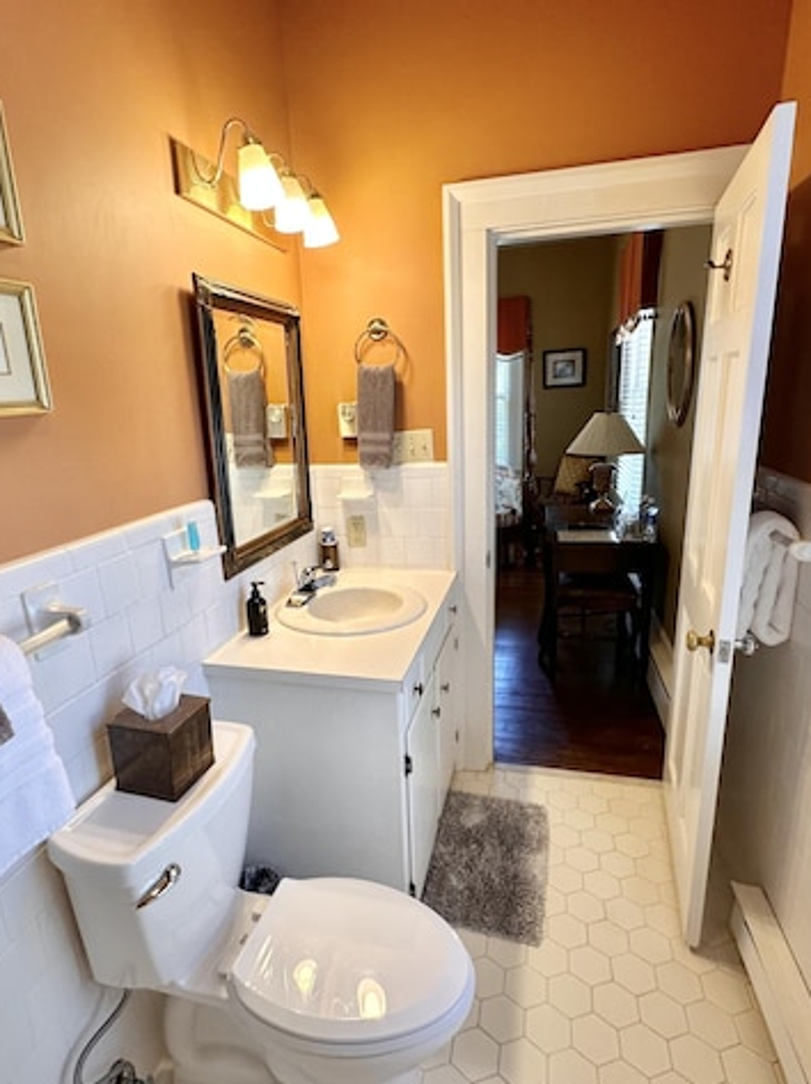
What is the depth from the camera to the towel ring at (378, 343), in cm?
197.4
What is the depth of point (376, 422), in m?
1.959
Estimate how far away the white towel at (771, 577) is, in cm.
143.4
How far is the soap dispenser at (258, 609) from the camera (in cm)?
159.8
